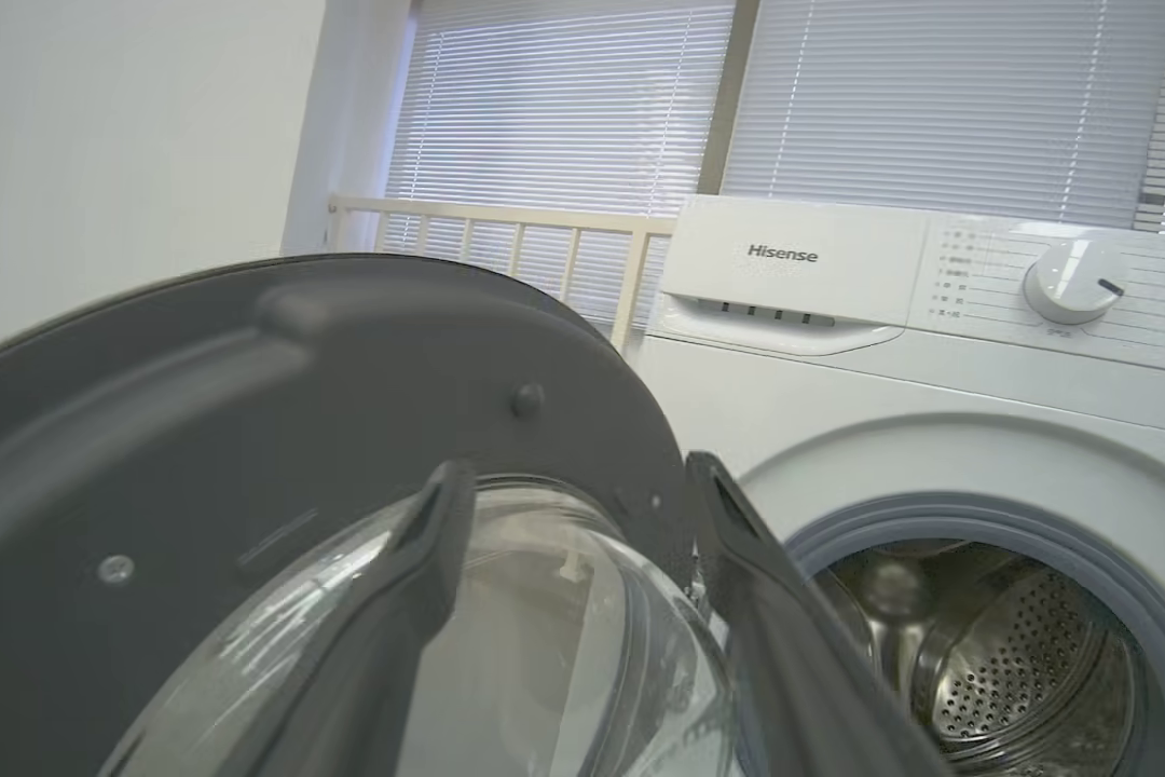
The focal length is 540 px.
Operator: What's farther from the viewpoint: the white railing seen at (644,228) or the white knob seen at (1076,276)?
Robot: the white railing
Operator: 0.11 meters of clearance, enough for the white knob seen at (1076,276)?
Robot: yes
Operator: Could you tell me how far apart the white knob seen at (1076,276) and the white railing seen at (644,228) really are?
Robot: 0.820 meters
